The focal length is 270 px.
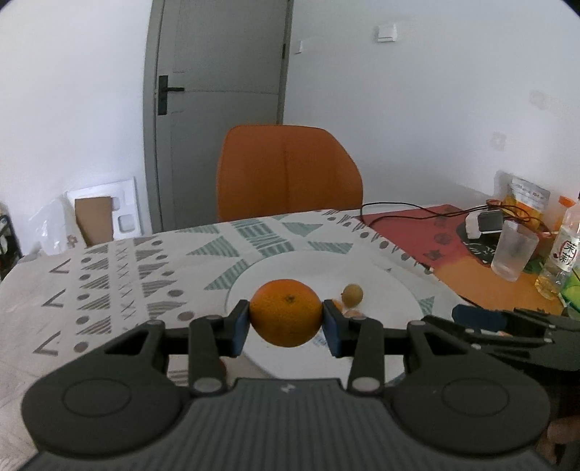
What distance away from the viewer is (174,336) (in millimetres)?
91

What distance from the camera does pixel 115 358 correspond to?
0.202ft

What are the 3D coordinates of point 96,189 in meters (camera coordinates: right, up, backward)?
(-1.117, 0.307, -1.266)

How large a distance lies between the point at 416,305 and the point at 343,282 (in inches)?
3.83

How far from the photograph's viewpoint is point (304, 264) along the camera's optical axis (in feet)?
1.11

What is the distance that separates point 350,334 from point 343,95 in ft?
4.33

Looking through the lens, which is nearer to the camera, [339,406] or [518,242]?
[339,406]

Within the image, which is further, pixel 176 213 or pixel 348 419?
pixel 176 213

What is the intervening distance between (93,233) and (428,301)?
167.9 centimetres

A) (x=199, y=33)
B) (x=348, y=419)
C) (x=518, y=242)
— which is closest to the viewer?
(x=348, y=419)

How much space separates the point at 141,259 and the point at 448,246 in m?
0.58

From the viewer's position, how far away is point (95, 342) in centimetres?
21.5

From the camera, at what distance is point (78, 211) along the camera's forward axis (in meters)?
1.22

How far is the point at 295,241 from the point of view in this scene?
1.453 ft

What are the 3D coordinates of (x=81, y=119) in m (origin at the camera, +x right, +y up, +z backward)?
(-1.155, 0.689, -1.054)

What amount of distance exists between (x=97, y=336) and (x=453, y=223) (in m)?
0.77

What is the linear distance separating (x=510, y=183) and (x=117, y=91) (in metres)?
1.81

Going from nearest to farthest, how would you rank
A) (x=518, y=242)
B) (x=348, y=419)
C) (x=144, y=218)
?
(x=348, y=419) < (x=518, y=242) < (x=144, y=218)

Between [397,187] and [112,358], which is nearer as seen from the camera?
[112,358]

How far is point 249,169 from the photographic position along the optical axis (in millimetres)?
702

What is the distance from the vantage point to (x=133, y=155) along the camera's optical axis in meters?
1.32

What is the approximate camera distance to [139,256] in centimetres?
36.8

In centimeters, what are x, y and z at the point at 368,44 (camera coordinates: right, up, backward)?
(35.9, 88.2, -92.6)
